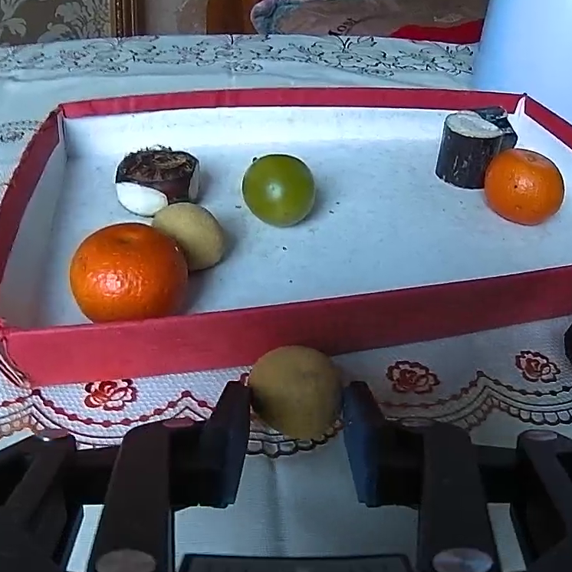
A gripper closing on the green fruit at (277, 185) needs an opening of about 1.3in.
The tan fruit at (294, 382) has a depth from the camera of 6.3in.
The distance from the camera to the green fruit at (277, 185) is 10.2in.
